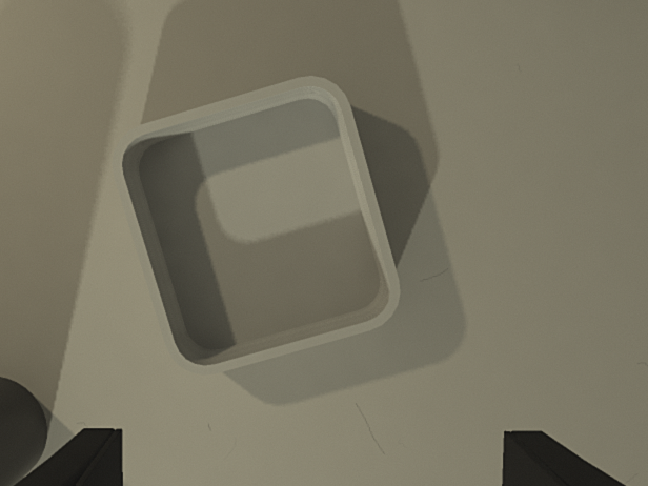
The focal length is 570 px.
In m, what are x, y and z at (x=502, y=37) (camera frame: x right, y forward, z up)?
(0.098, 0.323, 0.114)

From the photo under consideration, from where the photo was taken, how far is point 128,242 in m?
0.317

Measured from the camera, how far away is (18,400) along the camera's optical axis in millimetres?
304

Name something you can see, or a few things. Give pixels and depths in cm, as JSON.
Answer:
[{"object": "tray", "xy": [257, 225], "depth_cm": 31.8}]

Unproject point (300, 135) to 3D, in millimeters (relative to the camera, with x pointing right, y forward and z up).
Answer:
(-14, 316, 60)

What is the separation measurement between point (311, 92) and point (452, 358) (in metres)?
0.170

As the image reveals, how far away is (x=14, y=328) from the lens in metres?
0.315

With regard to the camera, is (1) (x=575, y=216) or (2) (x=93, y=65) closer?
(2) (x=93, y=65)

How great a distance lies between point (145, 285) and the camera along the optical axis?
0.319 meters

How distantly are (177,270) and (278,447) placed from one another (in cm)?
11.9

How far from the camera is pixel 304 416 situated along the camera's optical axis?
0.330 metres

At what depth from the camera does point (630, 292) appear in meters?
0.337

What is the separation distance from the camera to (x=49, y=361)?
0.318m

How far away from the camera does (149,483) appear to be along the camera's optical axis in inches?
12.85

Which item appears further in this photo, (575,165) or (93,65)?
(575,165)

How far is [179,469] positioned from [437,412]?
0.155m

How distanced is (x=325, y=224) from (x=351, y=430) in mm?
122
